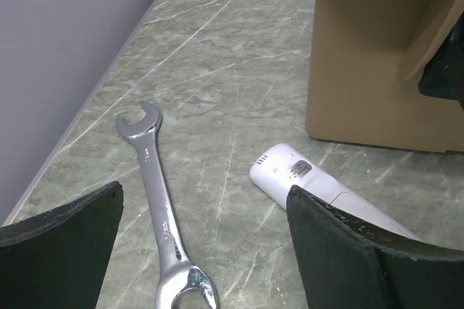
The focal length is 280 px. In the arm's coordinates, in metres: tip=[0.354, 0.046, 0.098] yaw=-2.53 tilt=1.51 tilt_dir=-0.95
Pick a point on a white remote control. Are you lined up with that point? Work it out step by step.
White remote control: pixel (281, 168)
Where the gripper would land if lowered vertically: (224, 240)
Offset right in the picture ≈ 0.049 m
Offset up in the picture ≈ 0.047 m
Picture right, in the arm's axes = (cos(yaw), sin(yaw)) = (cos(-2.53), sin(-2.53)) = (-0.819, -0.574)
Picture up, in the arm's axes = (-sin(yaw), cos(yaw)) = (0.574, -0.819)
Move = offset right · picture right + offset up · picture up = 0.049 · (-0.819, -0.574) + 0.047 · (0.574, -0.819) = (-0.013, -0.067) m
Goal = tip + move = (0.354, 0.046) + (-0.013, -0.067) = (0.341, -0.021) m
Distance to move = √((-0.013)² + (-0.067)²) = 0.068 m
Lined up (within 0.02 m)? 0.068 ≥ 0.02, so no
